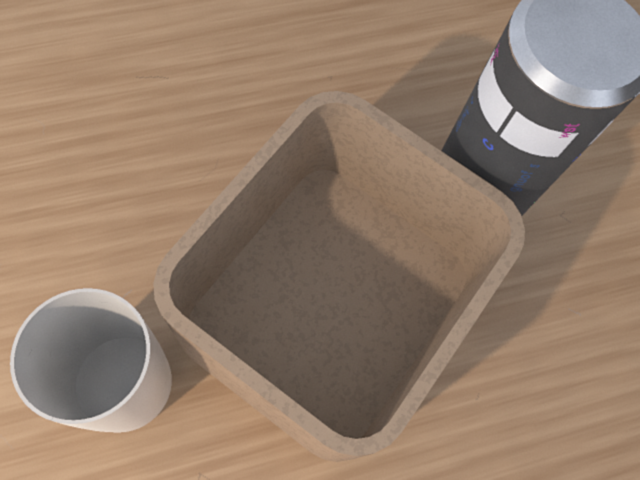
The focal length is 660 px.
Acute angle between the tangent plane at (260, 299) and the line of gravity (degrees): 90
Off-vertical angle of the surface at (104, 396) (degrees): 90
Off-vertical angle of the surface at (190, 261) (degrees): 0
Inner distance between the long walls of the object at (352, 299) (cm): 10.0
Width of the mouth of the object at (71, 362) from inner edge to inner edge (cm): 4.6
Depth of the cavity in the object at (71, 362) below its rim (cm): 7.2
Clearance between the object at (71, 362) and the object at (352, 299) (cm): 0.7
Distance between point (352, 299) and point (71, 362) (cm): 13.3
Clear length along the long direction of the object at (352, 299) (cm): 11.5
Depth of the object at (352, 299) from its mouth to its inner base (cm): 6.6
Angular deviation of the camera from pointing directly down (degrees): 21
